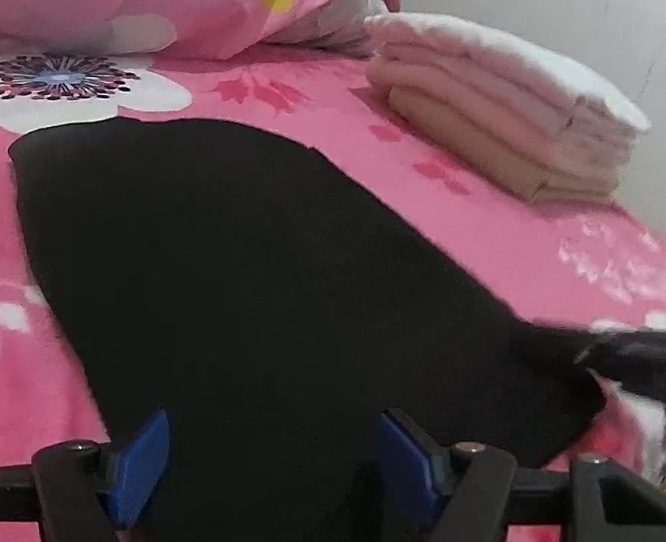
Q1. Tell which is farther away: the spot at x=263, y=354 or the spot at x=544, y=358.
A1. The spot at x=544, y=358

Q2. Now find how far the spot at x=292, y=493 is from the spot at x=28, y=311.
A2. 122mm

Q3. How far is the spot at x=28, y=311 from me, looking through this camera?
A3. 194mm

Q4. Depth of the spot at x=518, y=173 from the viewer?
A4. 568mm

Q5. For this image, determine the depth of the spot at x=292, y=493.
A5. 163mm

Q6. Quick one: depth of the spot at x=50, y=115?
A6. 358mm

